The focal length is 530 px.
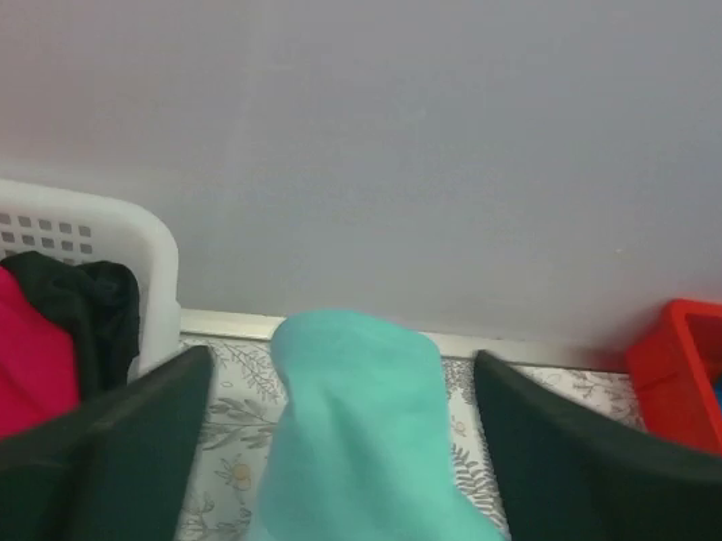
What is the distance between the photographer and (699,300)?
463mm

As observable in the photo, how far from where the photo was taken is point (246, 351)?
1.269ft

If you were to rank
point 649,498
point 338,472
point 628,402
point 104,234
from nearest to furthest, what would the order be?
point 649,498 < point 338,472 < point 104,234 < point 628,402

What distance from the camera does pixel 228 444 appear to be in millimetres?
347

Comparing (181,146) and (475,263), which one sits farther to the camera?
(475,263)

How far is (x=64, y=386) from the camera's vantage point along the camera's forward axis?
267 millimetres

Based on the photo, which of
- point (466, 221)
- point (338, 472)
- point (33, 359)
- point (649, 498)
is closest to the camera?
point (649, 498)

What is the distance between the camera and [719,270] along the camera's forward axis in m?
0.42

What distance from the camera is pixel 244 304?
39.9cm

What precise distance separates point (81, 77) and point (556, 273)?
1.097 feet

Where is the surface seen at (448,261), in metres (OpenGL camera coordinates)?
(0.062, 0.006, -0.380)

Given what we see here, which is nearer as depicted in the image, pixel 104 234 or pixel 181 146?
pixel 181 146

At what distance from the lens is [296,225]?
33.6 cm

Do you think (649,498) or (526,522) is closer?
(649,498)

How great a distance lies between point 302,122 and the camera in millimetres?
267

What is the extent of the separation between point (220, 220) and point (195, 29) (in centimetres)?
12.6

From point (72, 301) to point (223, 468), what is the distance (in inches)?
5.64

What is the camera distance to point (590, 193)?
0.33 m

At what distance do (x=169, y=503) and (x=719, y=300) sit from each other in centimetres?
50.2

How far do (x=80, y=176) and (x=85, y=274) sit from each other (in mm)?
55

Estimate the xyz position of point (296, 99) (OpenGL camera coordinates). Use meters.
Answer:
(-0.031, 0.081, -0.255)

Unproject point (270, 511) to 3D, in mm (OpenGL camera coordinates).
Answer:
(-31, -83, -177)

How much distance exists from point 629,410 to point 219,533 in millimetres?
369
